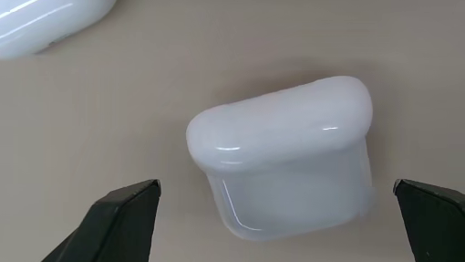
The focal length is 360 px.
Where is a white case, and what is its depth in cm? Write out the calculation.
Location: (284, 156)
Opposite edges: (210, 183), (366, 142)
Apparent span = sqrt((366 - 210)^2 + (183 - 142)^2) = 161 px
Real span ≈ 4.7 cm
Depth = focal length * real span / apparent span = 360 * 4.7 / 161 = 10.5 cm
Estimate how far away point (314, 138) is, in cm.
9.5
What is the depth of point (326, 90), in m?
0.093
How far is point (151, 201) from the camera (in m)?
0.093
